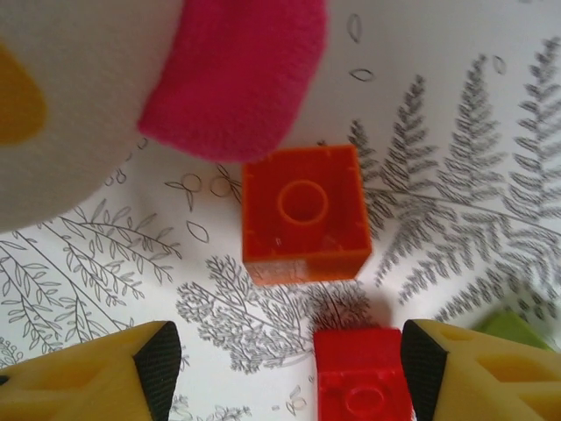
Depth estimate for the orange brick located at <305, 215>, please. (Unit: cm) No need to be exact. 9
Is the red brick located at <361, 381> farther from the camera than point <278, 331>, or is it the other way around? point <278, 331>
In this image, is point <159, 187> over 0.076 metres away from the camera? Yes.
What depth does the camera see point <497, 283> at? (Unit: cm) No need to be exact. 12
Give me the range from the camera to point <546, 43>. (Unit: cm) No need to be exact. 9
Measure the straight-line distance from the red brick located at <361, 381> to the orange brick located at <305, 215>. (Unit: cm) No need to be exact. 6
